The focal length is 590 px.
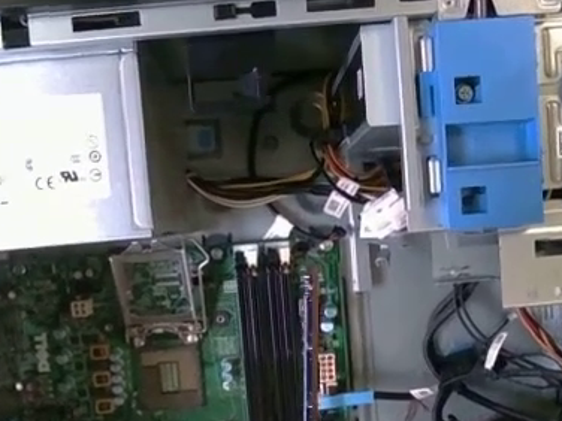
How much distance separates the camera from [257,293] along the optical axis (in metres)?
0.383

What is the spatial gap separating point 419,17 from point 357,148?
0.091m

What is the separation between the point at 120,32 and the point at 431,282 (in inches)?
10.50

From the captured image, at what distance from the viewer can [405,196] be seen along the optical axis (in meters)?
0.243

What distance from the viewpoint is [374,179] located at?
14.81 inches

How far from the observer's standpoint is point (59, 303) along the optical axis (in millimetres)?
385

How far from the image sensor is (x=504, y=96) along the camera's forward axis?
23.8 centimetres

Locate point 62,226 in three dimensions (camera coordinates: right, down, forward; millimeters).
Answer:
(-92, 7, 245)

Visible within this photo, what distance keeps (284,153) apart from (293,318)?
11.0 centimetres

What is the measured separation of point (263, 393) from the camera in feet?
1.252

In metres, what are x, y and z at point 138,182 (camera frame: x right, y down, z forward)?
(-0.059, -0.011, 0.246)

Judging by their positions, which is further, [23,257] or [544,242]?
[23,257]

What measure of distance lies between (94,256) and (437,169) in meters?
0.240

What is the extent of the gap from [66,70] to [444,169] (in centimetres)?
15.9

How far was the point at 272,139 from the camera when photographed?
401mm

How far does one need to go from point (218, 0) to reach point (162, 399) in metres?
0.260

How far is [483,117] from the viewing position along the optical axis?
0.237 m

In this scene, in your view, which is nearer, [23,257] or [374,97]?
[374,97]

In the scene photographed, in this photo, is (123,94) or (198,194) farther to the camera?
(198,194)

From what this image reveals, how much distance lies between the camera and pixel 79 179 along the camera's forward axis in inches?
9.66

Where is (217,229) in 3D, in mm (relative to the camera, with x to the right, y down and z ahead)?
(-43, 13, 399)
